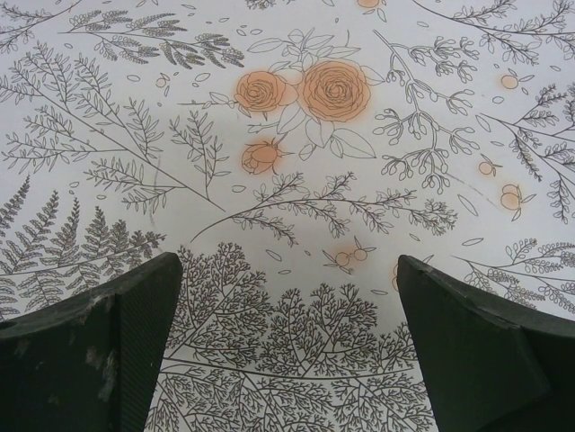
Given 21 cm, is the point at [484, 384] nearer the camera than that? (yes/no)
Yes
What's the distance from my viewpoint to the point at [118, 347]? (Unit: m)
It's 0.090 m away.
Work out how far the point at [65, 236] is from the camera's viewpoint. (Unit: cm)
Approximately 17.8 cm.
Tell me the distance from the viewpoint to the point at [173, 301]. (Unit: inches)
The camera is 5.3 in from the point at [173, 301].
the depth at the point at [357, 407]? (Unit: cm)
15.5 cm, roughly.
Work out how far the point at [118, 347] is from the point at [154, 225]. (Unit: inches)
Somewhere around 3.8 in.
